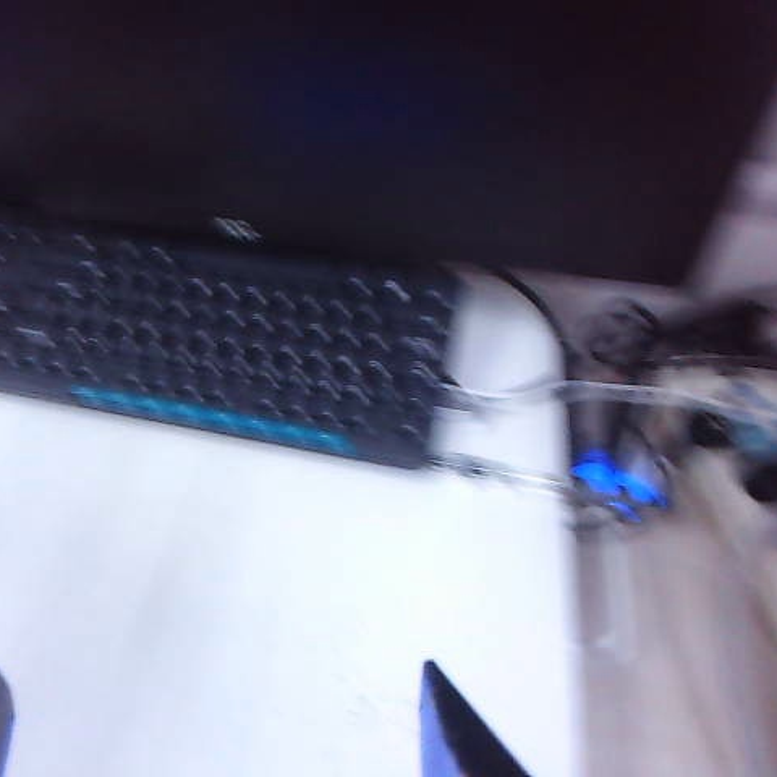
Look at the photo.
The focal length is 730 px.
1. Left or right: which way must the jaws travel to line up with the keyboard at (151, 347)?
left
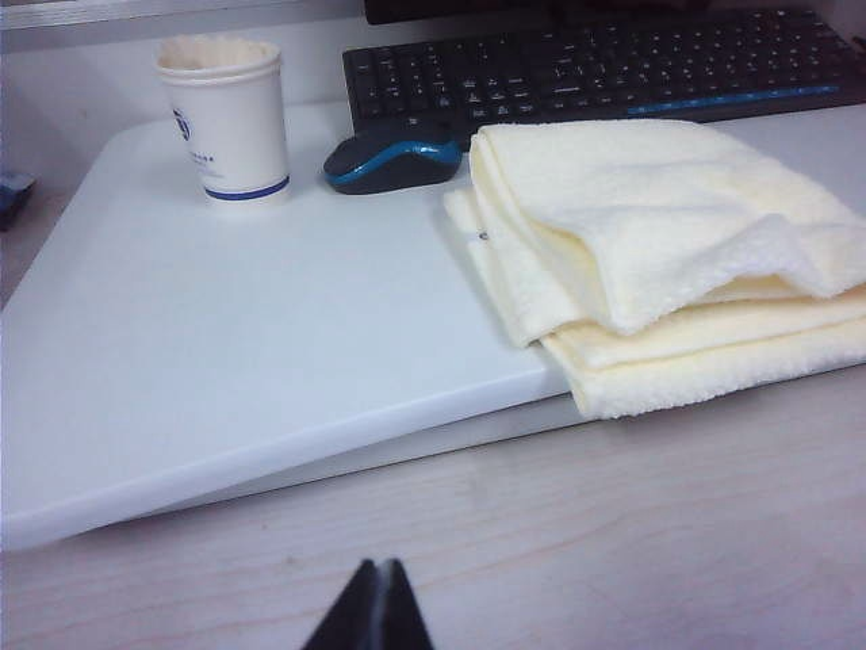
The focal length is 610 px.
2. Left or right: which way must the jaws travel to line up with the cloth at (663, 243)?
right
